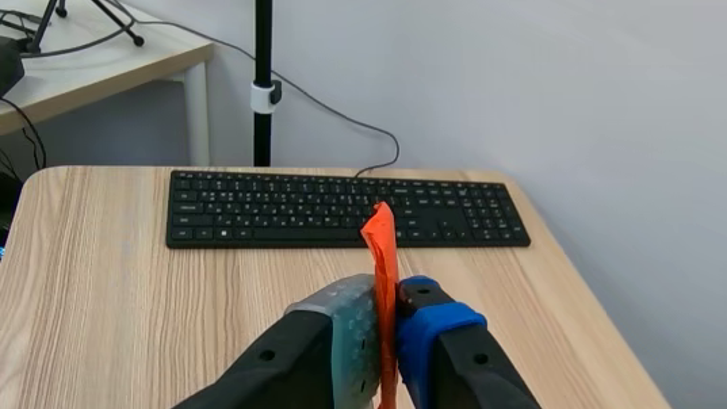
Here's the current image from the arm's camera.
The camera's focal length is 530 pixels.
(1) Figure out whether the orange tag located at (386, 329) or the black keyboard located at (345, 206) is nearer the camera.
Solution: orange tag
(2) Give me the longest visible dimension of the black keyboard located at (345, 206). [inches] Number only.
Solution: 16.0
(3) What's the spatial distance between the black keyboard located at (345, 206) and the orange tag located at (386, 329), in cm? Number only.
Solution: 51.0
